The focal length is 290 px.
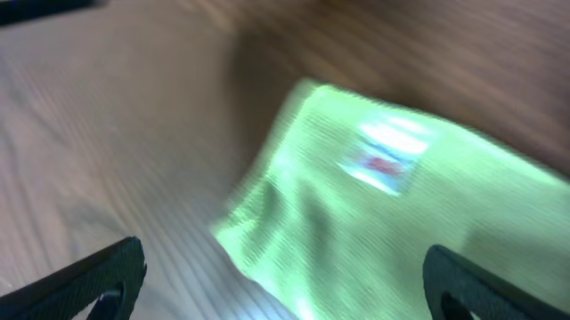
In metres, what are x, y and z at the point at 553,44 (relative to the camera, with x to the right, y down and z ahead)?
(0.156, -0.066, 0.165)

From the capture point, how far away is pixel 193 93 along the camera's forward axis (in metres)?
0.25

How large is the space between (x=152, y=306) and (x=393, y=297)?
16.5 centimetres

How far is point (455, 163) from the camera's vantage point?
0.17 m

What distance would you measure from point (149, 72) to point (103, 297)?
0.24 metres

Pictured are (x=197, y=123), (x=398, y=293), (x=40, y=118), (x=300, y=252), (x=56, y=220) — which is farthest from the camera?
(x=40, y=118)

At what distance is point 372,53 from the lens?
201 mm

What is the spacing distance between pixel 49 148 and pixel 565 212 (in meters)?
0.41

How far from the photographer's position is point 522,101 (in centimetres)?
16.3

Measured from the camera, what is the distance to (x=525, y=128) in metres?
0.16

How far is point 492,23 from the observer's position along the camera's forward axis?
0.588 feet

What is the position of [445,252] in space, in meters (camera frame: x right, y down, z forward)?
(0.048, 0.028, 0.084)

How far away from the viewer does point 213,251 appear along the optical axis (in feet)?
0.66

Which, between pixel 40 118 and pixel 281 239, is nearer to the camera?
pixel 281 239

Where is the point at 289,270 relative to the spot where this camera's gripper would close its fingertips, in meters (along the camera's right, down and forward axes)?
(0.004, 0.034, 0.082)

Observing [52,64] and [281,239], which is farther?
[52,64]

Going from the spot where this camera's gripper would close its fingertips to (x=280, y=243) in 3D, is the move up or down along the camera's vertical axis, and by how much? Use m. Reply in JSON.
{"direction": "down", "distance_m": 0.019}

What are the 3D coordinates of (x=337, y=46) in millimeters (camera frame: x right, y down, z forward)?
(40, -82, 211)

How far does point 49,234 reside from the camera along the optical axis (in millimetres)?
260

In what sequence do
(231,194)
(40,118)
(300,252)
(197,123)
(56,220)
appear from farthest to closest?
(40,118) > (56,220) > (197,123) > (231,194) > (300,252)

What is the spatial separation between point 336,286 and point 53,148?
30.2cm

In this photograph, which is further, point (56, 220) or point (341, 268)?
point (56, 220)

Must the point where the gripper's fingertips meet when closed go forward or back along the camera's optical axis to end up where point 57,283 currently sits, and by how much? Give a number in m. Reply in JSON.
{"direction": "back", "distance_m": 0.028}

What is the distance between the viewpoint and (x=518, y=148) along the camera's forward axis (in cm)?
15.7

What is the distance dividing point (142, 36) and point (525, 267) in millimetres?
348

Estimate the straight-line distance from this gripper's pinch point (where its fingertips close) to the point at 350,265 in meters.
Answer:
0.09

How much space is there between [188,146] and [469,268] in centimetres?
20.5
